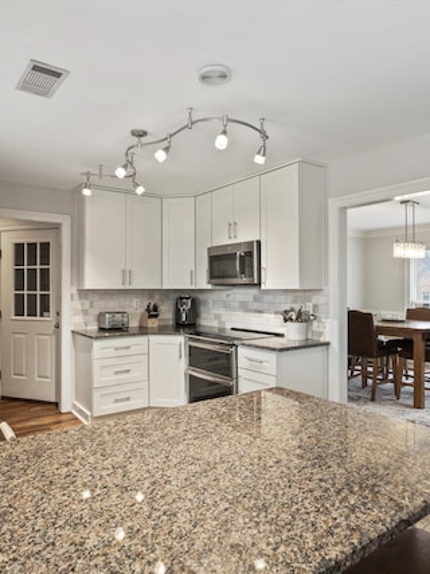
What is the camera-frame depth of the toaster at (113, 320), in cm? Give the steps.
Edge pixels: (97, 321), (129, 320)
Real size across the view: about 33.4 cm
Size in the image = sqrt((129 - 97)^2 + (321 - 320)^2) = 32 px
Focal length: about 420 px
Distance = focal length * real size / size in the image = 420 * 33.4 / 32 = 438.4 cm
